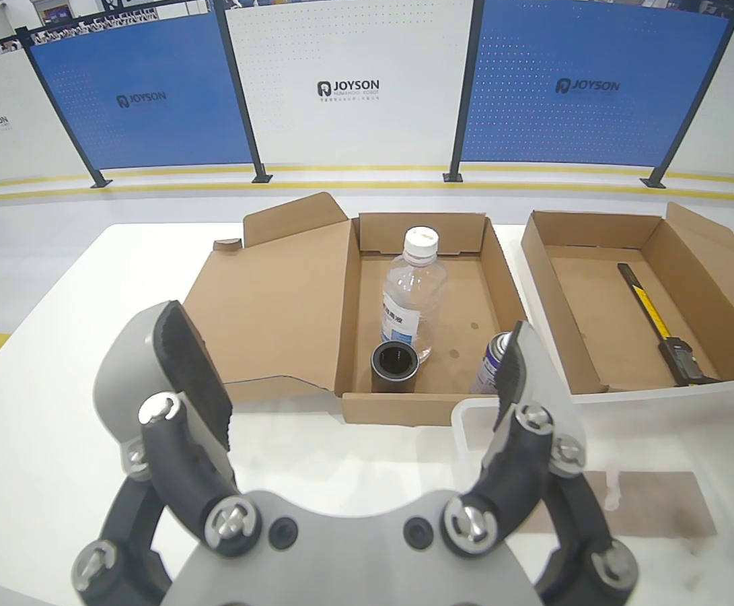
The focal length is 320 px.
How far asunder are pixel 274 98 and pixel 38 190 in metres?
2.353

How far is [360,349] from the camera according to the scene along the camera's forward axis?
0.432 metres

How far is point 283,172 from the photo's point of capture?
2521mm

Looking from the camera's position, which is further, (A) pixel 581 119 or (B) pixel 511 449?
(A) pixel 581 119

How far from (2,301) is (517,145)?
3.385 m

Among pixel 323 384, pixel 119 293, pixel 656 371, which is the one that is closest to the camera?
pixel 323 384

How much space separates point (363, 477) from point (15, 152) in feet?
13.099

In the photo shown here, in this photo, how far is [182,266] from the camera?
55.9 cm

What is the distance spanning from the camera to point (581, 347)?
0.353m

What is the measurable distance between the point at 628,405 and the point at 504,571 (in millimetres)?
317

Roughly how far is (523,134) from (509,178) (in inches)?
11.29

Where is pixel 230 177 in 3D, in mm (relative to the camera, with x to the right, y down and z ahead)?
(-1091, -1004, 2501)

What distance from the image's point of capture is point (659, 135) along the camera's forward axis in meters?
2.082

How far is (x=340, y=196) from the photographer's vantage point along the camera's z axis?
2238mm

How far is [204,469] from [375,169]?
102.50 inches

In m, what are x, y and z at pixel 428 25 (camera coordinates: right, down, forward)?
(0.351, -1.586, 1.794)

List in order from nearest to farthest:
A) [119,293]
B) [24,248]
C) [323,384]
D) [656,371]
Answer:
[323,384]
[656,371]
[119,293]
[24,248]

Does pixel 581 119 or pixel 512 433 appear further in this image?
pixel 581 119

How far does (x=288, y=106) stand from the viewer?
2143 mm

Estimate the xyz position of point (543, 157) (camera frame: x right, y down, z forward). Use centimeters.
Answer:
(124.2, -102.3, 228.6)

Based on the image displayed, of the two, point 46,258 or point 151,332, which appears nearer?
point 151,332

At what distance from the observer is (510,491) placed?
0.223 feet

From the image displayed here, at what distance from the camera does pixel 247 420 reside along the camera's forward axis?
36.8cm
